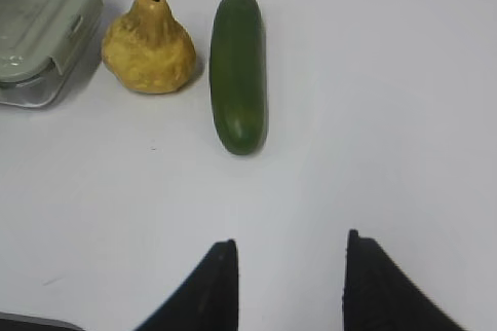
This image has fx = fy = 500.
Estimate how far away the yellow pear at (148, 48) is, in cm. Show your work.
True size ≈ 6.4 cm
Opposite edges: (113, 72), (181, 27)
Apparent size = √((181 − 113)² + (72 − 27)²) = 82 px
Distance from the camera = focal length × true size / apparent size = 500 × 6.4 / 82 = 39.0 cm
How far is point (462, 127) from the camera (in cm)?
42.8
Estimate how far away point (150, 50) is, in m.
0.390
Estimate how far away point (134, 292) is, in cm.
33.9
